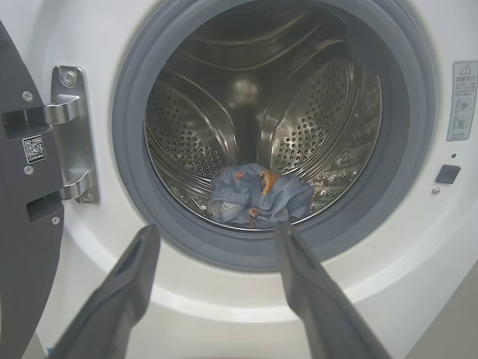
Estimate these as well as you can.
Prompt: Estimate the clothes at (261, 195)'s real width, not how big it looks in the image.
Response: about 9.1 centimetres

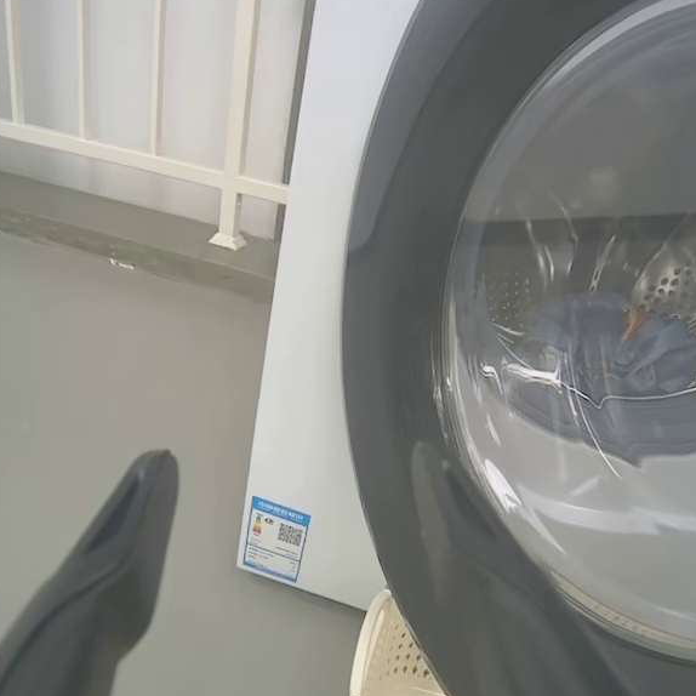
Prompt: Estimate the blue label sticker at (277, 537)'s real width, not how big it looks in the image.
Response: about 6.3 centimetres

